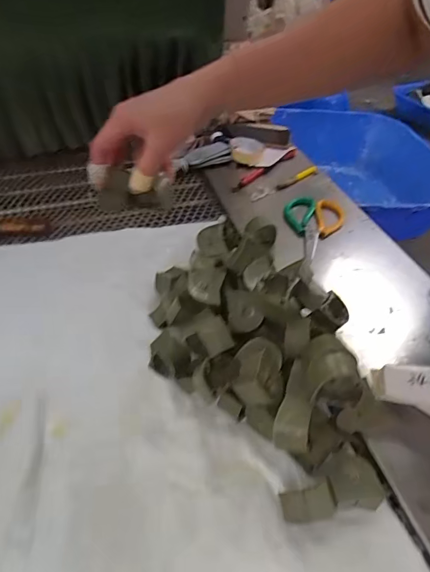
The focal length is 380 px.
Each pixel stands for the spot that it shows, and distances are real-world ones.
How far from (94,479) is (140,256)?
347 millimetres

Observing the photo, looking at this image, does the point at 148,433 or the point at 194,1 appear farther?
the point at 194,1

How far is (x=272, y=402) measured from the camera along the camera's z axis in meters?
0.37

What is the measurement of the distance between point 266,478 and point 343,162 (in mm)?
1226

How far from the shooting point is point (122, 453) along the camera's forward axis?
398 millimetres

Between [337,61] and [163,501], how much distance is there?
442 millimetres

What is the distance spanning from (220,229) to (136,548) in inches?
16.56

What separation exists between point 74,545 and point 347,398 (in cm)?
27.4

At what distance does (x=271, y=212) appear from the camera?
2.279ft

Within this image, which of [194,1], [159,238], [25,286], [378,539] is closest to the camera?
[378,539]

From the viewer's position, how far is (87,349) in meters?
0.48

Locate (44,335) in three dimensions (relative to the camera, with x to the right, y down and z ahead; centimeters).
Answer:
(-21.4, 6.3, 48.4)

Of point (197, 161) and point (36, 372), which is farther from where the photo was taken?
point (197, 161)

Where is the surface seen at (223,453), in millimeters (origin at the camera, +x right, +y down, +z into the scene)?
(9, 177, 404)

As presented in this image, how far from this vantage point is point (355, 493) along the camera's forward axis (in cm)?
35.6

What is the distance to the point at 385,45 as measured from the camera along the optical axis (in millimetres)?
341

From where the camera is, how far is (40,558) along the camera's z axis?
33.1 cm

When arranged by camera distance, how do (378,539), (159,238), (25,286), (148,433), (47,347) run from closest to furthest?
(378,539) → (148,433) → (47,347) → (25,286) → (159,238)

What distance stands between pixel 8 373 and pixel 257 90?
1.322 feet

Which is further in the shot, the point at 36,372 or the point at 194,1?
the point at 194,1

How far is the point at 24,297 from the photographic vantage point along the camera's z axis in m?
0.52

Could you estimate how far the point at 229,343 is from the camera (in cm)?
39.7

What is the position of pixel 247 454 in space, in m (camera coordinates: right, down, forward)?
(0.034, 0.178, 0.403)
